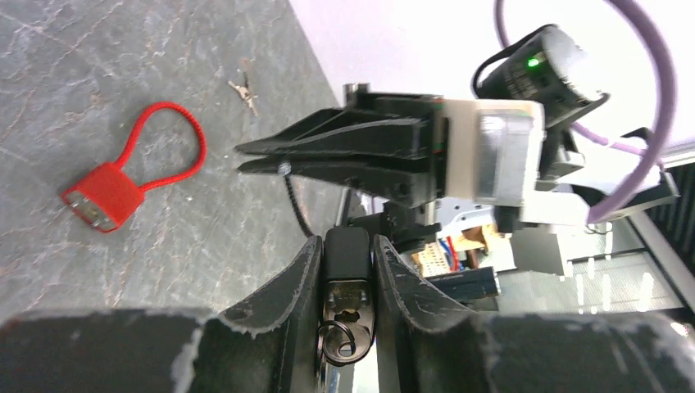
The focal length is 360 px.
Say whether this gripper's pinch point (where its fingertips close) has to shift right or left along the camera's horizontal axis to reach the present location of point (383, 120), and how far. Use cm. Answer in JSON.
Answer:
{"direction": "right", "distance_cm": 2.0}

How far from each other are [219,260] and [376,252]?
23.2cm

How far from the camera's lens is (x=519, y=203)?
172 millimetres

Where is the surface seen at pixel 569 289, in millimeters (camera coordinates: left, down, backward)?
(-2422, 1030, -3941)

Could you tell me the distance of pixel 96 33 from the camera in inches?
9.99

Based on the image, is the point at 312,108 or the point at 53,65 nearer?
the point at 53,65

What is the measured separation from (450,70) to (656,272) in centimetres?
427.8

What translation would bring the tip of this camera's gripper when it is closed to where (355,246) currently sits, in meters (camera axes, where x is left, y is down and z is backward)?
(-0.003, -0.001, 0.018)

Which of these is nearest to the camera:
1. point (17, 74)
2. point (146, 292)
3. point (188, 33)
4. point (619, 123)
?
point (17, 74)

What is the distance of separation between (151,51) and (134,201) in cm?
14.5

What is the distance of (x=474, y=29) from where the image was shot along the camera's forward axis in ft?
2.149

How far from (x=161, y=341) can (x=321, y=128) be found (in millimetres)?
219

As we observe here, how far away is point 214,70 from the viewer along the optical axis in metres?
0.372

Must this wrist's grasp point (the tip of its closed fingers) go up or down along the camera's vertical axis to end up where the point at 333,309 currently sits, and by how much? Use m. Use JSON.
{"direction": "down", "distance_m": 0.019}

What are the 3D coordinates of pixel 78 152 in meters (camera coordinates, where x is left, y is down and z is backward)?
(0.174, -0.029, -0.222)

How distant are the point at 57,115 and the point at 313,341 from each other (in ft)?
0.736

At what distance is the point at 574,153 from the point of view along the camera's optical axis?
1.019 feet

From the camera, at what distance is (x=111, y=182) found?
21.8 cm

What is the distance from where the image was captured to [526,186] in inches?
6.63

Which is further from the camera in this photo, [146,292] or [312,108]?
[312,108]

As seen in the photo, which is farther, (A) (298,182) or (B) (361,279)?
(A) (298,182)

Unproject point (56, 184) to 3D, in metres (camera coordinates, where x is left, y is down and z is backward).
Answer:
(0.175, -0.008, -0.207)

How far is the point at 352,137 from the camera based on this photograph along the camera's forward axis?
214 millimetres

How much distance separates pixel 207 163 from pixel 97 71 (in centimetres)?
10.9

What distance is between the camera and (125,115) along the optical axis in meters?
0.260

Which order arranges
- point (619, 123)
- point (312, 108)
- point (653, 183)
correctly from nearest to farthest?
point (653, 183), point (312, 108), point (619, 123)

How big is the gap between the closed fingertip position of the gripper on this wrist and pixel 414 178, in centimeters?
7.1
